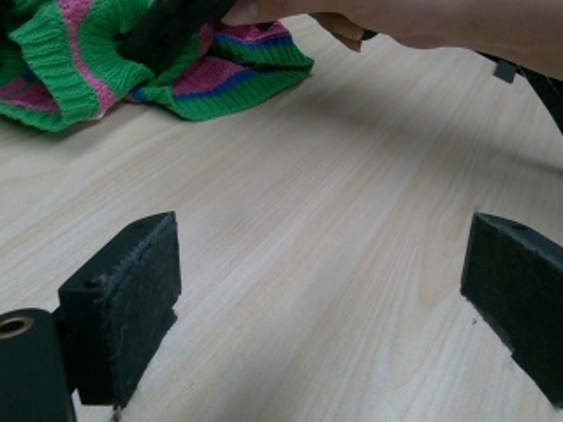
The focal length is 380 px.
From the camera, how far is the knitted garment near (76, 60)?
Depth: 7.2 inches.
Tell me the distance from the viewpoint to the surface at (50, 264).
About 5.7 inches from the camera.
So how far is the knitted garment near (76, 60) from the surface at (454, 215)?
It comes to 8.6 inches.
Compare the surface at (299, 387) with the surface at (183, 67): which one is closer to the camera?
The surface at (299, 387), by the look of it.
Find the distance between the surface at (220, 298) and the surface at (366, 271).
That's roughly 2.8 inches.
does the surface at (454, 215) sit further than 4 inches away from the lens
Answer yes or no.
yes
